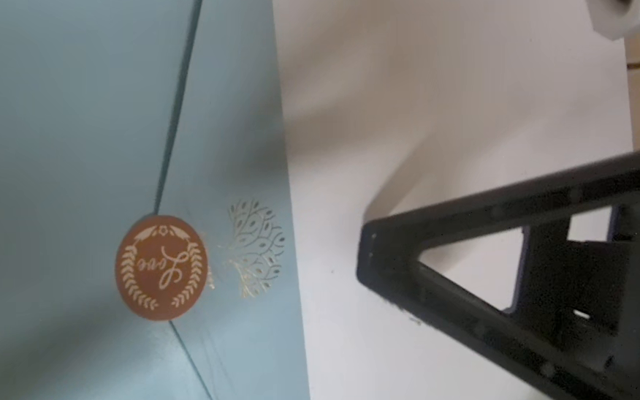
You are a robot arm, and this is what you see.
1. Depth-wise, how much farther is pixel x=250, y=10 than pixel x=77, y=311 (centimeters)? Return JSON.
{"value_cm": 4.4}
2. What is the direct line distance between pixel x=250, y=10 and pixel x=219, y=53 (centimeters)? Return JSON.
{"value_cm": 2.0}
3. Can you tell if pixel x=300, y=303 is more than 10 cm away from the camera? Return JSON.
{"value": true}
4. Which is nearer to the camera, would you say: pixel x=411, y=105 or pixel x=472, y=34? Return JSON.
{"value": "pixel x=411, y=105"}
5. Give me the depth of pixel x=219, y=53. [centimeters] Return JSON.
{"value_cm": 15.8}
6. Checking: how far is pixel x=266, y=148 from my camera right now (centimeters)? Return JSON.
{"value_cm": 17.1}
